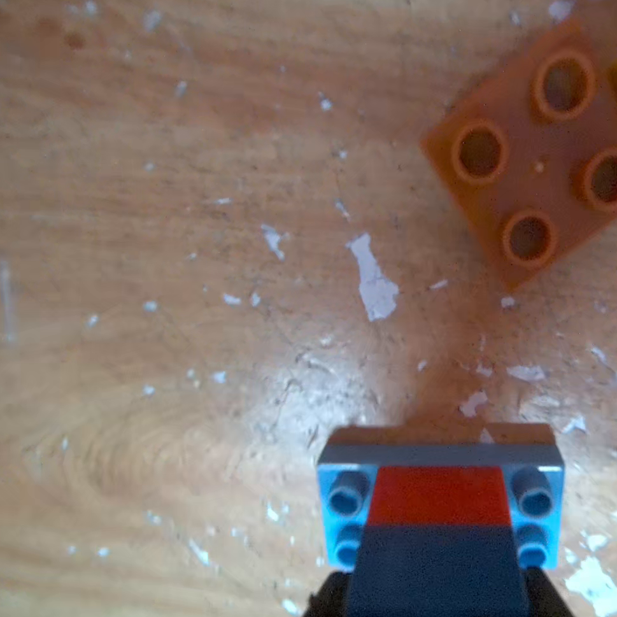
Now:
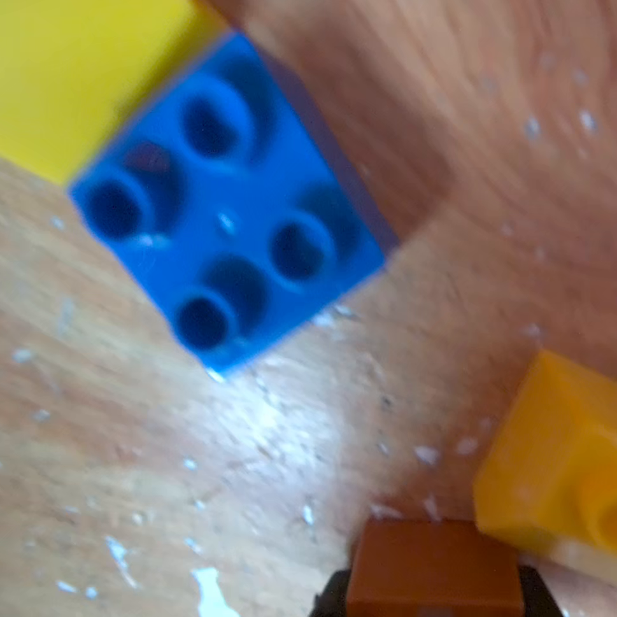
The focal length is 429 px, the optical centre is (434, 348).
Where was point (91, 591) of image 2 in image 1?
[255, 299]
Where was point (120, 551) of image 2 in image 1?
[274, 239]
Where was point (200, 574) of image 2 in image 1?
[354, 246]
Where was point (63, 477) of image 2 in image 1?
[210, 162]
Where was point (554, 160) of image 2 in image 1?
out of view
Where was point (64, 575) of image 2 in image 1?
[228, 285]
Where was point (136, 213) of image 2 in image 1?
moved
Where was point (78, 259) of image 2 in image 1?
out of view
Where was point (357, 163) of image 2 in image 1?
out of view
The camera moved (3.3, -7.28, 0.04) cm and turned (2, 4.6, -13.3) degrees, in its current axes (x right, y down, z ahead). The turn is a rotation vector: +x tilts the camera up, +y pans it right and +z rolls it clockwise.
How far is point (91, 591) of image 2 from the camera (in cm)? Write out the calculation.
Same point in image 1: (255, 299)
Lens distortion: small, but non-square pixels can throw off triangulation
Estimated depth ≈ 10.2 cm
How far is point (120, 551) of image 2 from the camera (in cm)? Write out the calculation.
Same point in image 1: (274, 239)
Lens distortion: small, but non-square pixels can throw off triangulation
Estimated depth ≈ 9.8 cm
